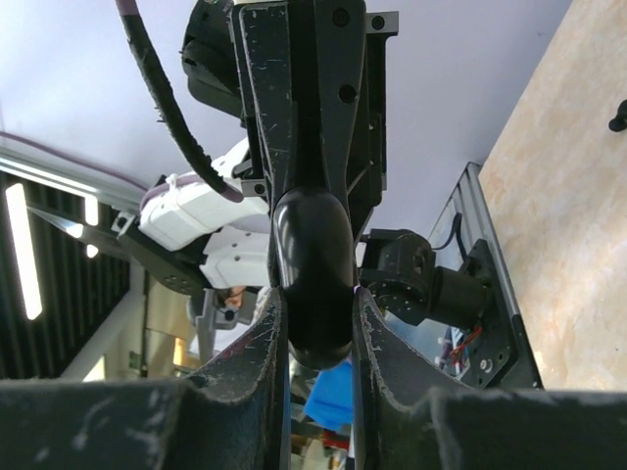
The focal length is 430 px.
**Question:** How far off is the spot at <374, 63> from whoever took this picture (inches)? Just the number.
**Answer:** 7.5

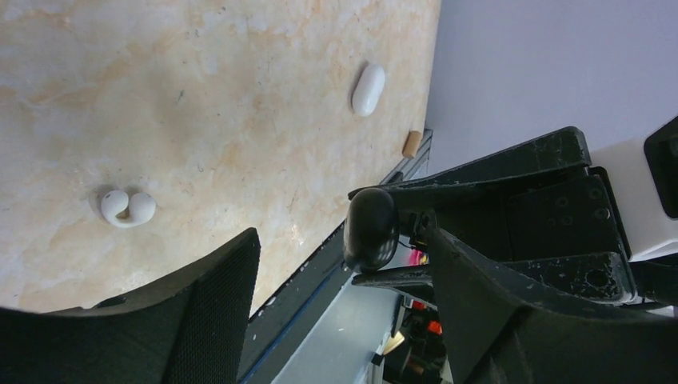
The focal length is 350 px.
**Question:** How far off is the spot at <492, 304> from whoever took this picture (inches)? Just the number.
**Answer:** 3.3

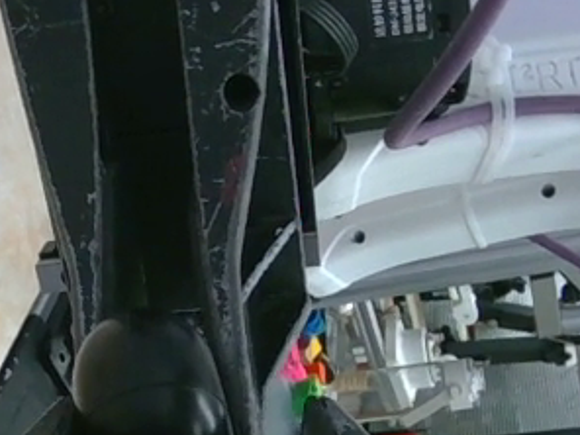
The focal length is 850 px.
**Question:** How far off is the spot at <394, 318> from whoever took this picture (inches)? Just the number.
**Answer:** 61.5

